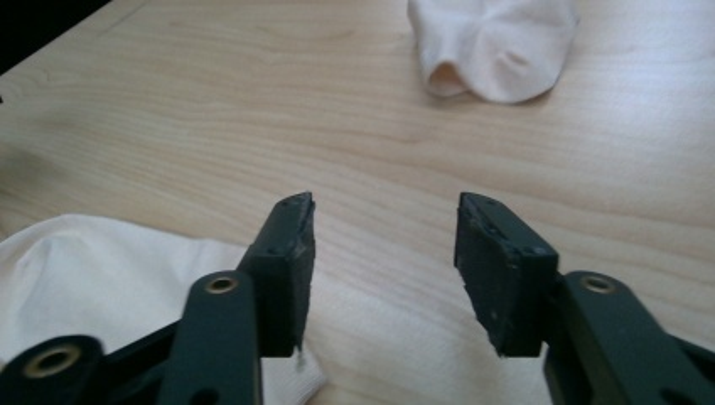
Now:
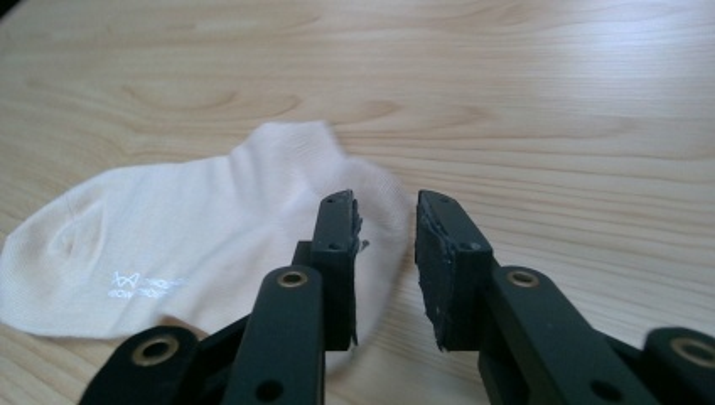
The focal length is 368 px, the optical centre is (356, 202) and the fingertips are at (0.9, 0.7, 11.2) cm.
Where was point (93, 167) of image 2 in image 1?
[240, 70]
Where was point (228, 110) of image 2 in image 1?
[347, 41]
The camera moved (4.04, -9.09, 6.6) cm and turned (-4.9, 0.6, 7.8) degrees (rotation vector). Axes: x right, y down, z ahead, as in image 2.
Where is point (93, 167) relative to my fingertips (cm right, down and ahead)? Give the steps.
In image 1: (240, 70)
Lens distortion: small
Without the rotation = (240, 70) rotated by (4.9, -0.6, -7.8) degrees = (212, 51)
Parallax in x = 212 - 93 = 119 px
Pixels from centre = 212 - 356 = -144 px
Depth = (focal length * move right - pixels from centre * move ahead) / parallax = (368 * 4.04 - (-144) * 6.6) / 119 = (1486.72 - (-950.4)) / 119 = 2437.12 / 119 = 20.5 cm
Right of the camera: about -14.8 cm
Down from the camera: about -1.9 cm
From the fingertips = (right, down, depth) - fingertips = (-14.8, -1.9, 20.5) - (0.9, 0.7, 11.2) = (-15.7, -2.6, 9.3) cm
Between the fingers? no
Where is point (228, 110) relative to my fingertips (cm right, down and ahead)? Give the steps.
In image 1: (347, 41)
Lens distortion: small
Without the rotation = (347, 41) rotated by (4.9, -0.6, -7.8) degrees = (318, 5)
Parallax in y = 5 - 110 = -105 px
Pixels from centre = 5 - 202 = -197 px
Depth = (focal length * move down - pixels from centre * move ahead) / parallax = (368 * (-9.09) - (-197) * 6.6) / (-105) = (-3345.12 - (-1300.2)) / (-105) = -2044.92 / (-105) = 19.5 cm
Right of the camera = (x - centre x) * depth / focal length = (228 - 356) * 19.5 / 368 = -6.8 cm
Down from the camera = (y - centre y) * depth / focal length = (110 - 202) * 19.5 / 368 = -4.9 cm
From the fingertips = (right, down, depth) - fingertips = (-6.8, -4.9, 19.5) - (0.9, 0.7, 11.2) = (-7.7, -5.6, 8.3) cm
Between the fingers? no
